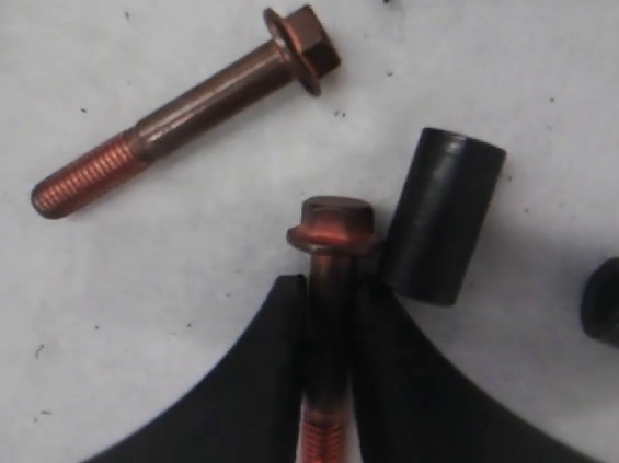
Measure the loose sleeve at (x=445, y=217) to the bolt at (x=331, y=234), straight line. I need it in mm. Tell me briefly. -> The straight-line distance between the loose sleeve at (x=445, y=217) and the bolt at (x=331, y=234) is 22 millimeters.
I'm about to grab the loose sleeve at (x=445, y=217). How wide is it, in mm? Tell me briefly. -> The loose sleeve at (x=445, y=217) is roughly 17 millimeters across.
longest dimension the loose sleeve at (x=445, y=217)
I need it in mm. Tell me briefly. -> The longest side of the loose sleeve at (x=445, y=217) is approximately 33 millimeters.
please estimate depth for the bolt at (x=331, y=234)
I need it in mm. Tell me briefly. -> The camera is separated from the bolt at (x=331, y=234) by 102 millimeters.
